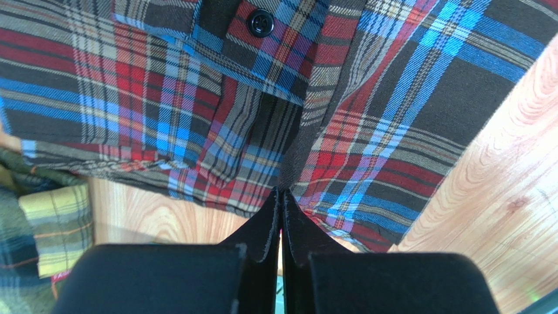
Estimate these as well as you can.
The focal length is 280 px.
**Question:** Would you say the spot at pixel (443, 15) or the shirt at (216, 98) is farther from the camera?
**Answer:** shirt at (216, 98)

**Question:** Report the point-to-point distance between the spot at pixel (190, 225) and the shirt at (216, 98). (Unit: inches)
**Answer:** 4.8

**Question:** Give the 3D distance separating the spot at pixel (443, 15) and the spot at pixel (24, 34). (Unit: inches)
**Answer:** 8.8

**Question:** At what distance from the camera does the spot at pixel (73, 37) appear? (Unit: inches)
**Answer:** 6.1

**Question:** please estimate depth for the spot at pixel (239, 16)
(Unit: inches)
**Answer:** 5.3

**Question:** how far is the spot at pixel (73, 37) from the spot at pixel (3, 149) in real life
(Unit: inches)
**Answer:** 4.5

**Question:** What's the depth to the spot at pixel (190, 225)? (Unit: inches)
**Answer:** 9.5

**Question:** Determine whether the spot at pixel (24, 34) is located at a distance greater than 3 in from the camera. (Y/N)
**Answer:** Y

